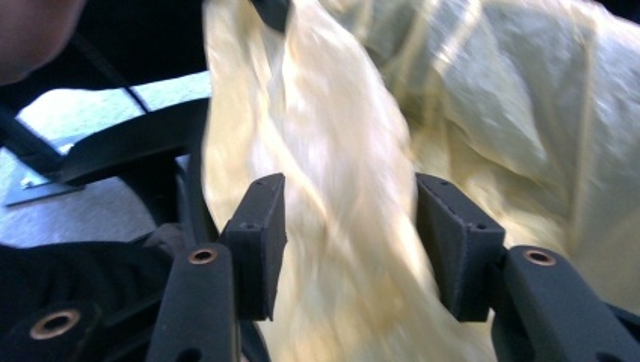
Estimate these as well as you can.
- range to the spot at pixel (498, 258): 3.1 inches
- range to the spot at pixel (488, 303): 3.1 inches
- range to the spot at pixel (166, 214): 22.8 inches
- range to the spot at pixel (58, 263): 14.8 inches
